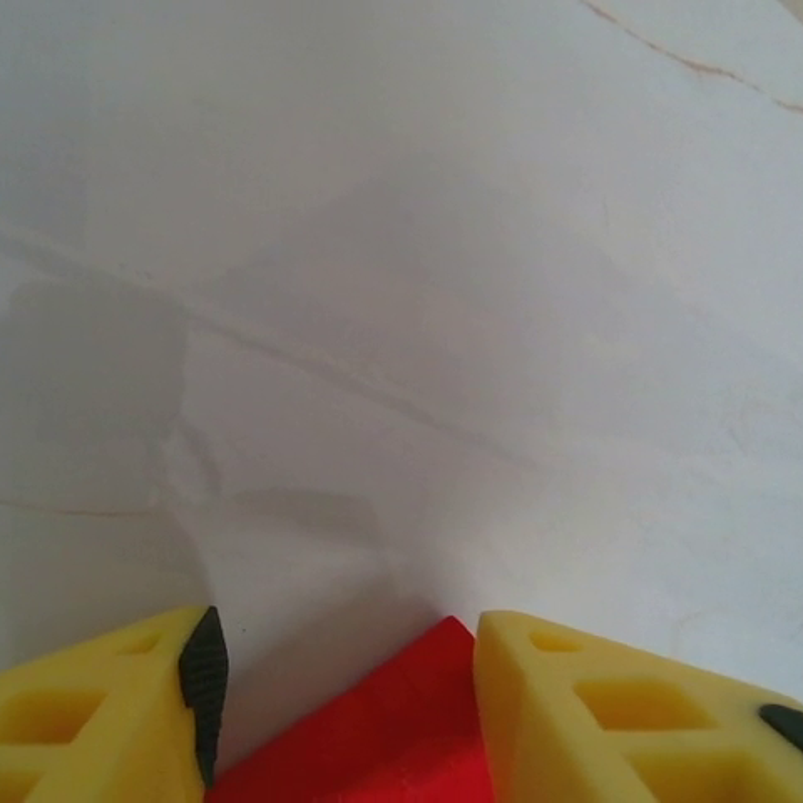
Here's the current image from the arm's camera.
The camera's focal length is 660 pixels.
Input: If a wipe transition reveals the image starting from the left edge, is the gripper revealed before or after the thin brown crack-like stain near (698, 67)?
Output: before
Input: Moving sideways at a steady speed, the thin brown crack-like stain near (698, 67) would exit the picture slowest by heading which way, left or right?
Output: left
